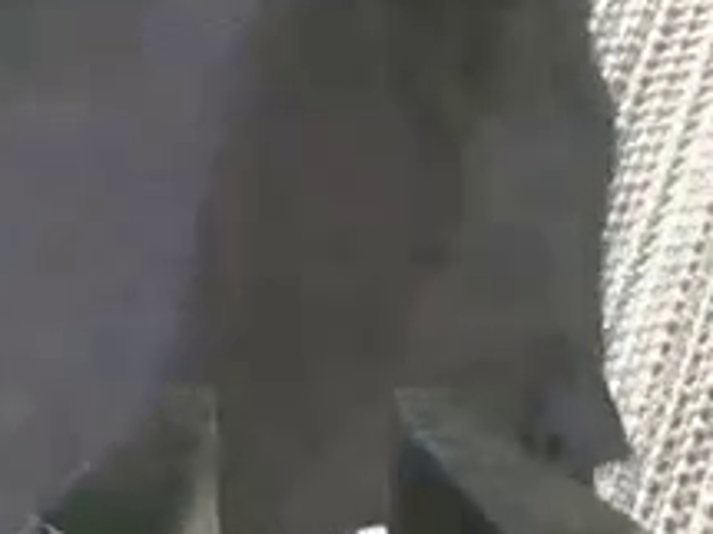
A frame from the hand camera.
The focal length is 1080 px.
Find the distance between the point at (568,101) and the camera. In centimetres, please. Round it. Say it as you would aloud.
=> Twenty-four centimetres
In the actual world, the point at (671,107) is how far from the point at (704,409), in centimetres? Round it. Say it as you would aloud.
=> Seven centimetres
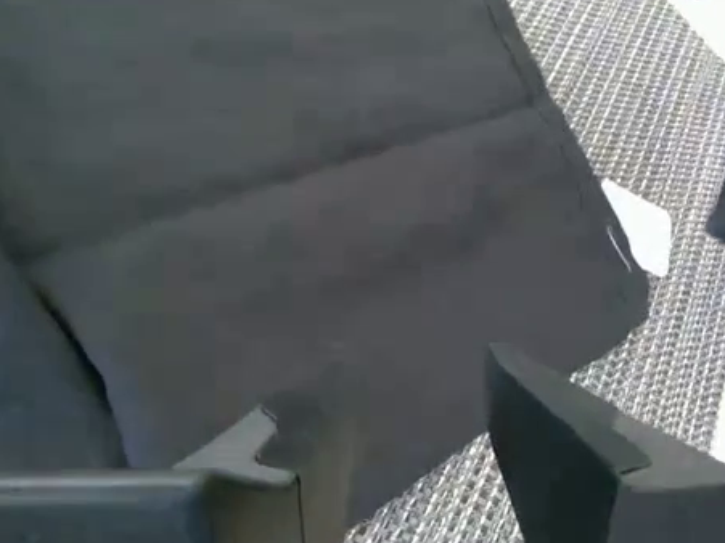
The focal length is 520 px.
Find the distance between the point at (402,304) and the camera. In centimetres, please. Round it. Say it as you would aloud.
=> Nineteen centimetres
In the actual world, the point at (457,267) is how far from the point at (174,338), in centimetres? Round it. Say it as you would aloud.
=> Eleven centimetres
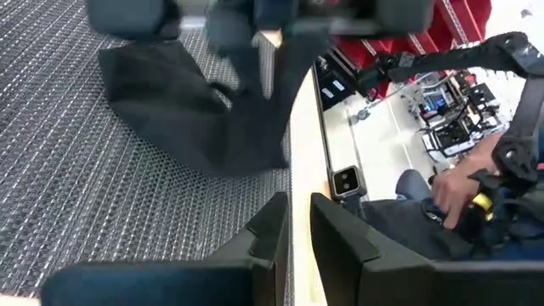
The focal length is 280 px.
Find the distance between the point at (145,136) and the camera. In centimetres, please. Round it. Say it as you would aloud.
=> Twenty-six centimetres
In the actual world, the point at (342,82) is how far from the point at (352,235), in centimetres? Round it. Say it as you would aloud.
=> Seventy-nine centimetres
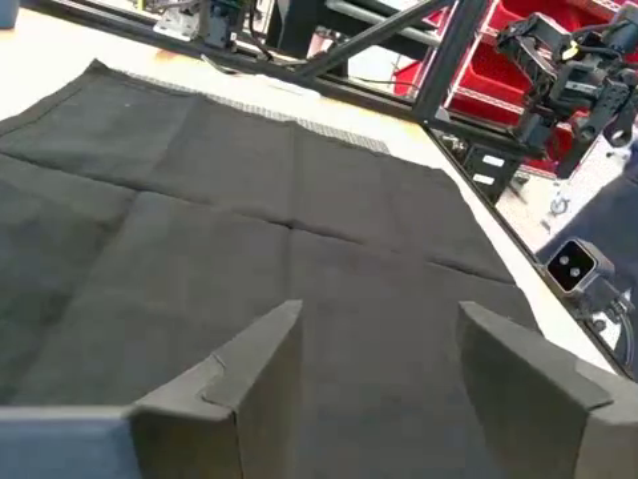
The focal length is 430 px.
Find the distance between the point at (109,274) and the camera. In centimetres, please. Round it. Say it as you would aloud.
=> Twenty-four centimetres
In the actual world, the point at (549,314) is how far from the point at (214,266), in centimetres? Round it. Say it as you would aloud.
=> Twenty-eight centimetres
